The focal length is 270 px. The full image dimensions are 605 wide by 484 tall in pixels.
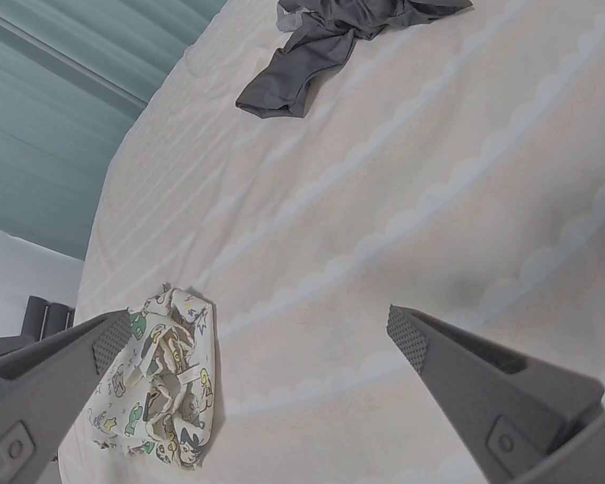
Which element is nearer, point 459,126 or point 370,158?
point 459,126

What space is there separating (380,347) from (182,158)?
0.486 metres

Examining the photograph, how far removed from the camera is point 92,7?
0.725m

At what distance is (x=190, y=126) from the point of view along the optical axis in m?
0.533

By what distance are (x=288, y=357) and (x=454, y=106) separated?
0.235 metres

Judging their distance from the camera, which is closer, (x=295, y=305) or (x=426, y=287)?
(x=426, y=287)

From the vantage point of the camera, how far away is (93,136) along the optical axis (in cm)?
124.9

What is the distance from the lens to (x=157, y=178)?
56.7cm

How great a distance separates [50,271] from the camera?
1.709m

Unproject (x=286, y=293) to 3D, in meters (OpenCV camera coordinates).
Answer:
(-0.013, 0.045, 0.244)

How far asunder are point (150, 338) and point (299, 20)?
1.621 feet

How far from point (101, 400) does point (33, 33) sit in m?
1.593

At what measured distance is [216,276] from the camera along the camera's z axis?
311 millimetres

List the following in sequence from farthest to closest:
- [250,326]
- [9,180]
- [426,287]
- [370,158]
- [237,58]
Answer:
[9,180]
[237,58]
[250,326]
[370,158]
[426,287]

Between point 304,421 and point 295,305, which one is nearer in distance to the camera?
point 304,421

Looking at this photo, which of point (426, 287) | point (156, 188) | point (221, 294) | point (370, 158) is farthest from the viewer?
point (156, 188)

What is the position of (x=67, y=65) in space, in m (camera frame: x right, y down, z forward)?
(-1.188, -0.848, 0.876)

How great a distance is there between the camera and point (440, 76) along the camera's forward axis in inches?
7.73

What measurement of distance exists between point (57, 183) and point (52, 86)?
733 mm

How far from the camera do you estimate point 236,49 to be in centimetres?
50.1

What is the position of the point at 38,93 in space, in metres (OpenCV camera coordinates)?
(-1.420, -0.736, 0.905)

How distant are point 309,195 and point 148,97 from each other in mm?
1459

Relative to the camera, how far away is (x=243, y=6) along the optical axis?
0.607 meters
